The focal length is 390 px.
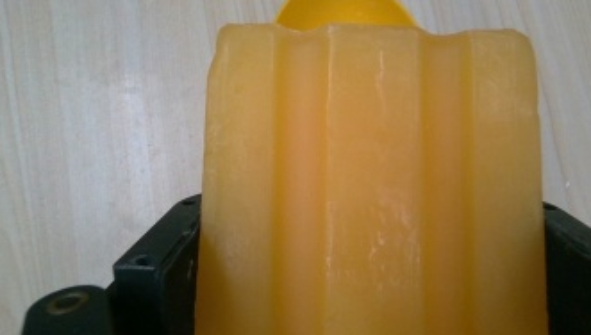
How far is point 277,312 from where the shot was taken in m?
0.073

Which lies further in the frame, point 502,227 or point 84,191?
point 84,191

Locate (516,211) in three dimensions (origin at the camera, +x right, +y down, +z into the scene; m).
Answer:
(0.043, 0.008, 0.072)

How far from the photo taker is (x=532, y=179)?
73 millimetres

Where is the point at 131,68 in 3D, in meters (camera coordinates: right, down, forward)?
(-0.090, -0.054, 0.222)

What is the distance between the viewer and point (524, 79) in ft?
0.248

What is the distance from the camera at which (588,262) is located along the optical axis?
0.203 ft

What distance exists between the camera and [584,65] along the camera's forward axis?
220mm

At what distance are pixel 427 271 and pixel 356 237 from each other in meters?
0.015

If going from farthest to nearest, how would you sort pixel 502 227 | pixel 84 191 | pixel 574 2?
pixel 574 2
pixel 84 191
pixel 502 227

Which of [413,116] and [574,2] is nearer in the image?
[413,116]

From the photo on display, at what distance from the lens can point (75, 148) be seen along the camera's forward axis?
0.698ft

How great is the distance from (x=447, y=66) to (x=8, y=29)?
24.6 cm

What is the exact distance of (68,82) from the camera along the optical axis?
8.68 inches

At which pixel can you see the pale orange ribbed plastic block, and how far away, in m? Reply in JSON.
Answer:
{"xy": [370, 204], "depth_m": 0.072}

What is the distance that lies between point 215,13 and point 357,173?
188mm

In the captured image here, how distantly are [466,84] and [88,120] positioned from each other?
201 millimetres

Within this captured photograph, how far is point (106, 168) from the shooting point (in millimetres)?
210
